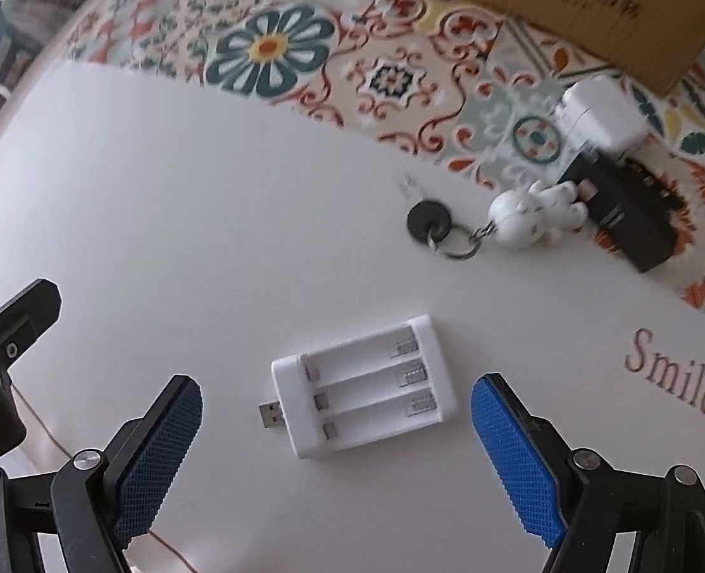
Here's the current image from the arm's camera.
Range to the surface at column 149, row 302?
7.8 inches
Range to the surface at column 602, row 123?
6.1 inches
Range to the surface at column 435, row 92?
8.0 inches
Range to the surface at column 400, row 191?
7.6 inches
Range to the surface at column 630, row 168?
6.2 inches
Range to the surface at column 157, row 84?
9.2 inches
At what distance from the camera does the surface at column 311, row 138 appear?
8.1 inches
